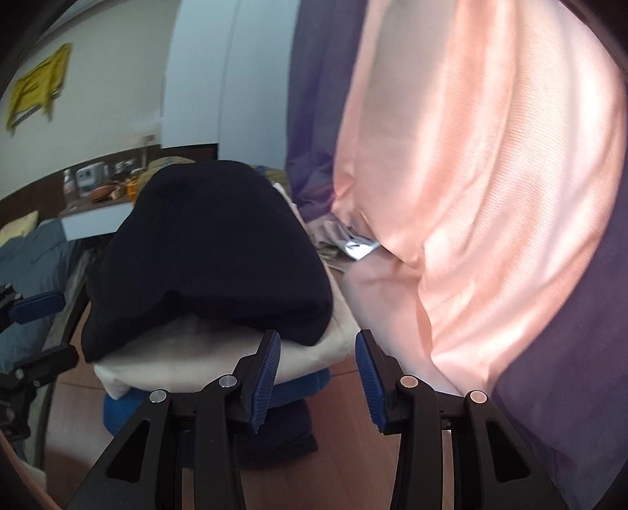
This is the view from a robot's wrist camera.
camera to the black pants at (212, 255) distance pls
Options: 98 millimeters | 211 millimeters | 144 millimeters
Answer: 144 millimeters
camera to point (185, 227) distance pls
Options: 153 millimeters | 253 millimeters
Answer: 153 millimeters
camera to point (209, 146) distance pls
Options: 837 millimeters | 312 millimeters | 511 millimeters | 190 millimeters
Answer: 837 millimeters
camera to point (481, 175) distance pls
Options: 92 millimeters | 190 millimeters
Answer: 190 millimeters
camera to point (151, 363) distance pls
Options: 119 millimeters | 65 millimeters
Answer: 119 millimeters
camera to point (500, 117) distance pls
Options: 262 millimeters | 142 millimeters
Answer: 142 millimeters
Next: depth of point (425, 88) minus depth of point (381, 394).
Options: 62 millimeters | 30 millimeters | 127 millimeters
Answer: 127 millimeters
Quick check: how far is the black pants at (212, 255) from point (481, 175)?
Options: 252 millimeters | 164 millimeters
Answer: 252 millimeters
